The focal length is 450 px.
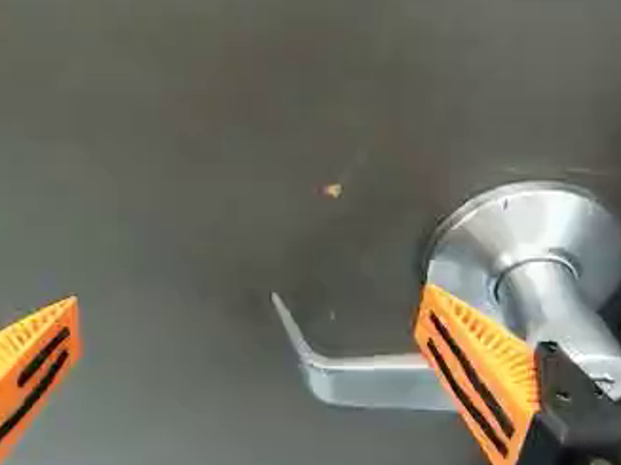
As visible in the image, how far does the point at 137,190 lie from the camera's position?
221mm

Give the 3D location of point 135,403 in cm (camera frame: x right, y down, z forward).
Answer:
(-12.4, 12.1, 31.3)

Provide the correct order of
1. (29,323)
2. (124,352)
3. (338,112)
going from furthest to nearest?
(124,352)
(338,112)
(29,323)

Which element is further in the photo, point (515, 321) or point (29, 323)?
point (515, 321)

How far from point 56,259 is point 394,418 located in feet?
0.773

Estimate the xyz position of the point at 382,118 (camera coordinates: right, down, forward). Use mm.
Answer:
(30, -50, 203)

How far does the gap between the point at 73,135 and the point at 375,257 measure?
0.538ft

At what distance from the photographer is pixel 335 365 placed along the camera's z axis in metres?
0.266

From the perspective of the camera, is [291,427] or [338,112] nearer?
[338,112]

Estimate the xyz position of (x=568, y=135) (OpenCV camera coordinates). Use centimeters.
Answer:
(10.7, -4.2, 20.9)

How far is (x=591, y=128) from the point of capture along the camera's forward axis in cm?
20.7

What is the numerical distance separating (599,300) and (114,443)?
0.329 m

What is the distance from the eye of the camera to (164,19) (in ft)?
0.587

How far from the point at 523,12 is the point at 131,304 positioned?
0.788 ft

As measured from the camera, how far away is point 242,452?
0.341 meters

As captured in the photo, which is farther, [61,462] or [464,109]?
[61,462]

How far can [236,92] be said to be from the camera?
0.196 metres

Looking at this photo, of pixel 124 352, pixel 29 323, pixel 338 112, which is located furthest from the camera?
pixel 124 352

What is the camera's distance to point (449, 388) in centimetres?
17.5

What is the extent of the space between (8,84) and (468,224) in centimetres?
22.5

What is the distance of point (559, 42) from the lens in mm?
188

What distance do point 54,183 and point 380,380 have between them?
8.09 inches

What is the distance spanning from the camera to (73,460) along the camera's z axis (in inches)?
13.93
